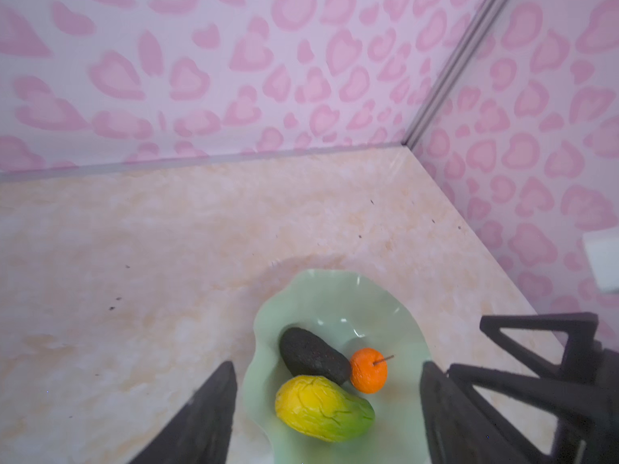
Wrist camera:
Give your best guess for how wide the orange fruit is.
0.045 metres

How far would I have to move to get from the dark avocado at (310,357) to the orange fruit at (369,370) in a straight line?
0.077 metres

Which of the two, the fruit bowl or the dark avocado, is further from the camera?
the fruit bowl

